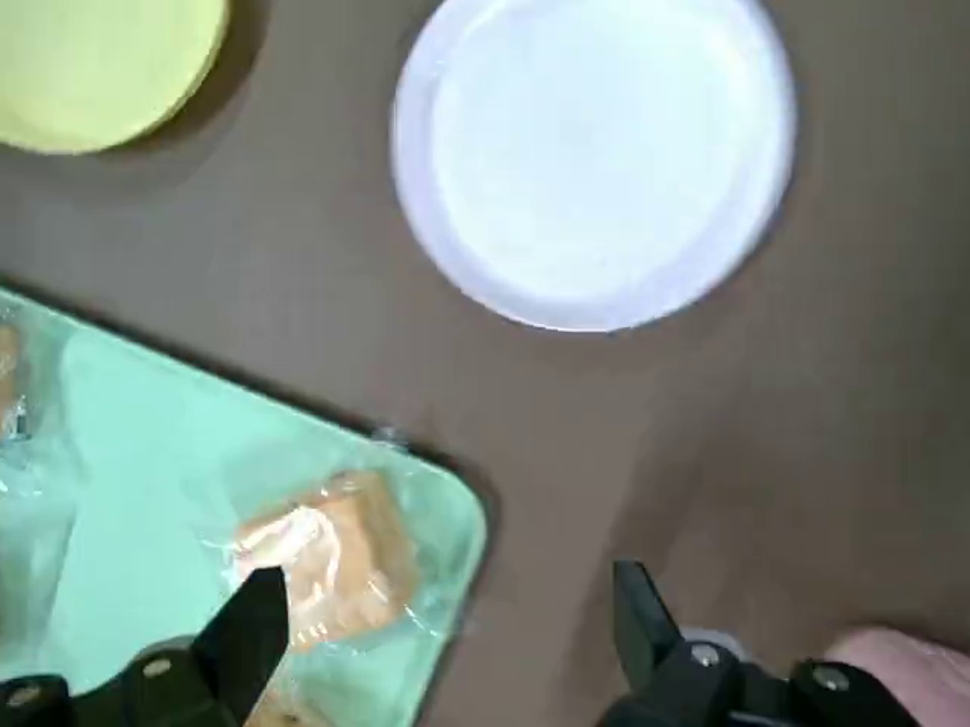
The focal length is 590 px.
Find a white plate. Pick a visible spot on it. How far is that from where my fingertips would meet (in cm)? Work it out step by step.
Where the fingertips would meet: at (454, 571), depth ~ 15.6 cm
White plate: at (591, 152), depth ~ 29.3 cm
Forward = object depth - fingertip depth = 29.3 - 15.6 = 13.7 cm
Right of the fingertips ~ 6.1 cm
Down from the fingertips ~ -16.2 cm
Distance = sqrt(forward**2 + right**2 + down**2) = sqrt(13.7**2 + 6.1**2 + (-16.2)**2) = 22.1 cm
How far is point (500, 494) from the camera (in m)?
0.322
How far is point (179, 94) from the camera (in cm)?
29.6
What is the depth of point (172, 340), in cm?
32.8
